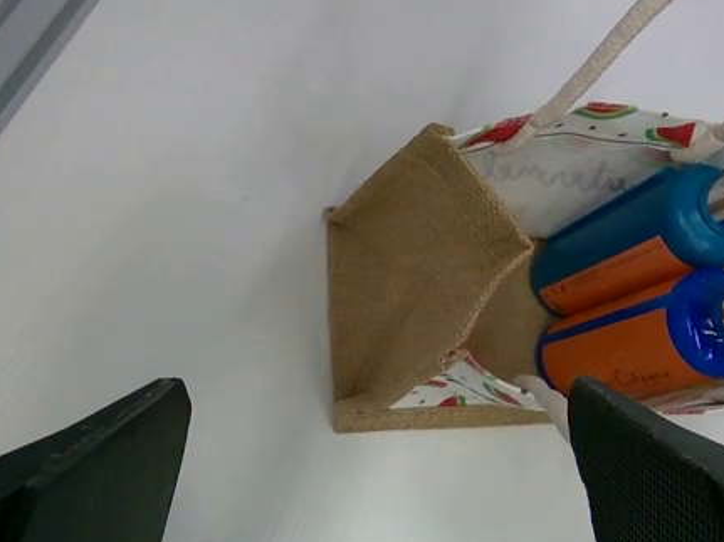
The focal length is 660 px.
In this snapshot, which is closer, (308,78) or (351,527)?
(351,527)

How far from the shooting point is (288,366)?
15.22 inches

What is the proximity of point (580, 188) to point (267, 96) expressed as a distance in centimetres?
20.7

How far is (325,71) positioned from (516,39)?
6.28 inches

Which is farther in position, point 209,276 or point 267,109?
point 267,109

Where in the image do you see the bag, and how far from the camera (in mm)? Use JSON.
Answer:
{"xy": [422, 289], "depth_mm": 352}

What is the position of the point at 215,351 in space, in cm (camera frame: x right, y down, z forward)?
(-8.4, 4.7, 37.7)

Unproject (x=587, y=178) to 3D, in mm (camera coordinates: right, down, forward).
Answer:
(132, -54, 387)

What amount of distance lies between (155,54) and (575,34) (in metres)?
0.32

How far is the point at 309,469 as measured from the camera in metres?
0.37

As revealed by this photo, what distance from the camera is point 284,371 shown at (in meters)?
0.39

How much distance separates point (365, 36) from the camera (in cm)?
47.0

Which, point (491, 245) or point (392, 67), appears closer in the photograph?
point (491, 245)

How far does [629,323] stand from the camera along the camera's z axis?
0.35 meters

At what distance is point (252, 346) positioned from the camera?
0.38m

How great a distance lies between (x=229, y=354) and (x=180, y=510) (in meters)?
0.09

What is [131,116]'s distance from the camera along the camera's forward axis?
40.5cm

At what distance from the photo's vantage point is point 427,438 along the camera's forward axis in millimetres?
399
